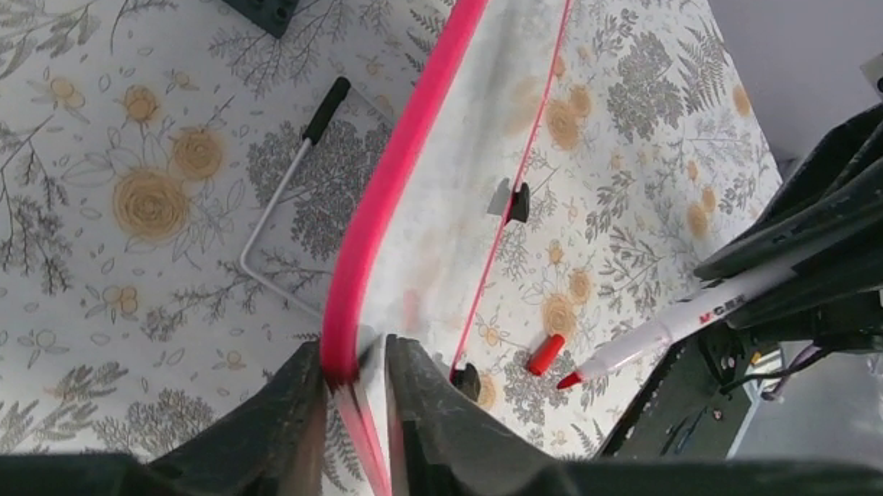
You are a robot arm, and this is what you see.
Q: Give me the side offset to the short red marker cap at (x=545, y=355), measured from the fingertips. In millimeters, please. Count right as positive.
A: +135
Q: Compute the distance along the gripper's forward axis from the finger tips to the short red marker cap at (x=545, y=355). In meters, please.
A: 0.177
